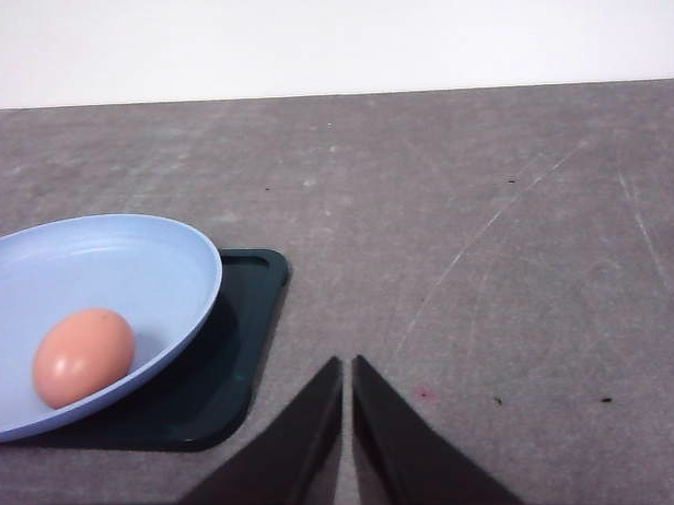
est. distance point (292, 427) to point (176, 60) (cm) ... 71
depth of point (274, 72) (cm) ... 69
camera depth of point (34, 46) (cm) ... 70
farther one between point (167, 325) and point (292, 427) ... point (167, 325)
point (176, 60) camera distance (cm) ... 69
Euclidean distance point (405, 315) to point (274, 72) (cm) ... 50
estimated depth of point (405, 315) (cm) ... 31
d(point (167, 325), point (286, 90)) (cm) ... 49
